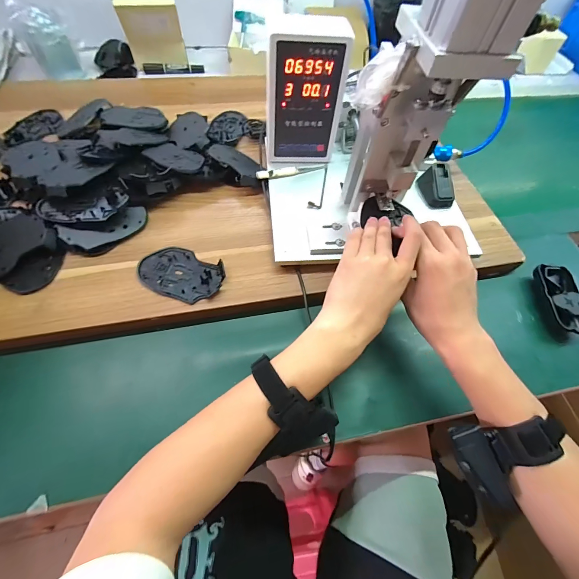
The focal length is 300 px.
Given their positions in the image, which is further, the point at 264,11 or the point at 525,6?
the point at 264,11

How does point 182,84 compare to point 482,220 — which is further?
point 182,84

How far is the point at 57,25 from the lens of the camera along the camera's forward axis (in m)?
0.607

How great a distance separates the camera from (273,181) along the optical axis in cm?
48.1

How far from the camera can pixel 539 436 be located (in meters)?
0.276

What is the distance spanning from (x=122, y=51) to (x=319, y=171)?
1.995 feet

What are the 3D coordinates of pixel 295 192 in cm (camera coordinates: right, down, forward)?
(0.9, -15.2, 47.4)

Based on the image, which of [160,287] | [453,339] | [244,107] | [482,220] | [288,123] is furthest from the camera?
[244,107]

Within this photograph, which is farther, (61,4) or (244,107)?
(61,4)

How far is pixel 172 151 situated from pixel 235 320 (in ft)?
1.029

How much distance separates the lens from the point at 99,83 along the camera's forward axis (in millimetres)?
679

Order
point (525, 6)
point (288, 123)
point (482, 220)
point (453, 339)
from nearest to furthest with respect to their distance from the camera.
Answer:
1. point (525, 6)
2. point (453, 339)
3. point (288, 123)
4. point (482, 220)

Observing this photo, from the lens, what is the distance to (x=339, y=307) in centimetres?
30.9

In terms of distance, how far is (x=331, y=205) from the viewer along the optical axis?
46.5cm

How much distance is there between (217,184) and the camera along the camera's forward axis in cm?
49.6

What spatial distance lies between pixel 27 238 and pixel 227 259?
0.853 ft

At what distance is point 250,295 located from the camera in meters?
0.411

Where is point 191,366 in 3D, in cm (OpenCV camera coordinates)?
(-12.1, 9.6, 37.6)

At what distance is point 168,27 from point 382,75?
623 mm

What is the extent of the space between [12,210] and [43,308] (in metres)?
0.184

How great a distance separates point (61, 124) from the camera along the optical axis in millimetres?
554

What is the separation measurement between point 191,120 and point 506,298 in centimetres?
61.2

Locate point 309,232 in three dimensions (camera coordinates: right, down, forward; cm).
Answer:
(2.9, -8.2, 43.1)
